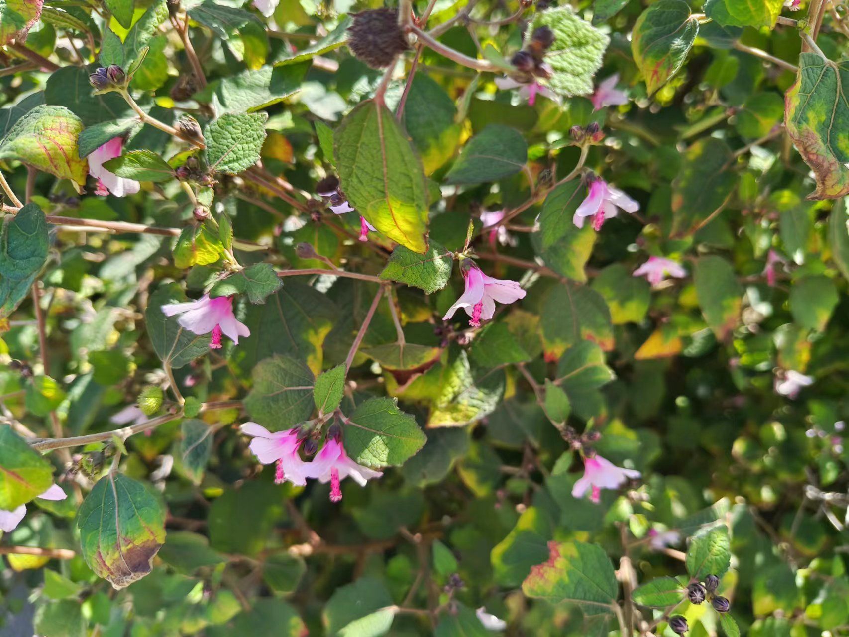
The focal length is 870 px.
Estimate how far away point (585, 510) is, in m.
0.401
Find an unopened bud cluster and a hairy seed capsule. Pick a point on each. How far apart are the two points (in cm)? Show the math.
Unopened bud cluster: pixel (535, 53), depth ~ 25.2 cm
Hairy seed capsule: pixel (376, 37), depth ~ 25.5 cm
Gap across the image ~ 4.6 cm
Depth gap = 25.5 - 25.2 = 0.3 cm
Total distance = sqrt(gap across the image**2 + depth gap**2) = sqrt(4.6**2 + 0.3**2) = 4.6 cm
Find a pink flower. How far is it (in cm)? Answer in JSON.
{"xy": [209, 318], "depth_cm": 32.1}
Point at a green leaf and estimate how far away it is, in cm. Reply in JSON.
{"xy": [383, 175], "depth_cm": 27.1}
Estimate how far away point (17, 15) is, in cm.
30.2
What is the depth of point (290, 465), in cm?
31.1
